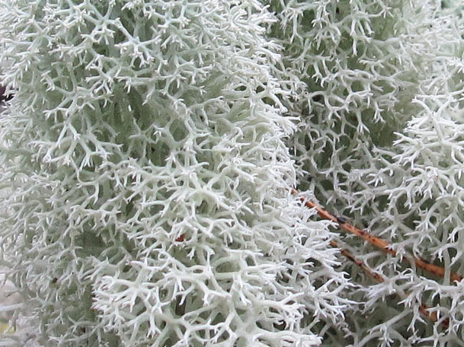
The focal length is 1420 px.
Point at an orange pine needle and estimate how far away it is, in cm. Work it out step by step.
Pixel: (379, 240)
Edge pixels: (293, 192), (456, 281)
Size in pixels = √((456 − 293)² + (281 − 192)²) = 186 px
Real size ≈ 2.2 cm
Depth = focal length × real size / size in pixels = 1420 × 2.2 / 186 = 16.8 cm
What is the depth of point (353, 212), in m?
0.175
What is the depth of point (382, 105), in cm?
17.6
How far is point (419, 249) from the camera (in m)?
0.170
